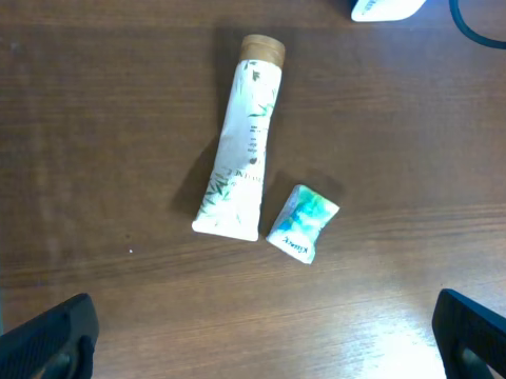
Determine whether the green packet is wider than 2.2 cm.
yes
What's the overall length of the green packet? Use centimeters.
7.1
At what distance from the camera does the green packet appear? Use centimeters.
36.2
